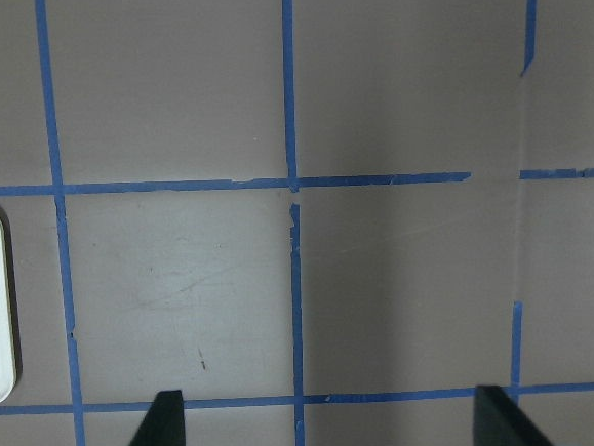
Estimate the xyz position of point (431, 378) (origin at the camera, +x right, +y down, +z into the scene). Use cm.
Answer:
(14.9, 17.3, 52.9)

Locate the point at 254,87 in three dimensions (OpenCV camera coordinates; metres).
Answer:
(-0.042, -0.137, 0.481)

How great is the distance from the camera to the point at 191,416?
1.716 feet

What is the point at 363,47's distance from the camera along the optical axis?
1.578 ft

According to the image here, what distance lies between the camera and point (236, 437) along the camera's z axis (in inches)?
20.80

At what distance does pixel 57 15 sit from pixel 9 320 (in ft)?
1.04

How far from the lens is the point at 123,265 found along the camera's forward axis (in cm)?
49.9

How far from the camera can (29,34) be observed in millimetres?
466

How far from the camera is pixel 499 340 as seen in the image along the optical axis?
20.74 inches

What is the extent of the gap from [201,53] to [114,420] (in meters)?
0.41

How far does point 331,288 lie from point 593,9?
0.39 metres

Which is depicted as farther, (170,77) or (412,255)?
(412,255)

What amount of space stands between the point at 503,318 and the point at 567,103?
0.777 feet

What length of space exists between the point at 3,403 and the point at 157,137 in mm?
337

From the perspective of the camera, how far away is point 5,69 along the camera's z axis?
469mm

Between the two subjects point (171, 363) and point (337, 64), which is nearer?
point (337, 64)

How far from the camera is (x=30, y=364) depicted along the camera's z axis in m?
0.51

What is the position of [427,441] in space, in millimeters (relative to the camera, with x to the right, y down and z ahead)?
(147, 248, 538)

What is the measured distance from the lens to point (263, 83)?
48.1 cm

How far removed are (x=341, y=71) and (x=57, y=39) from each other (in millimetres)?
283

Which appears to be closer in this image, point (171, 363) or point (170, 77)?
point (170, 77)
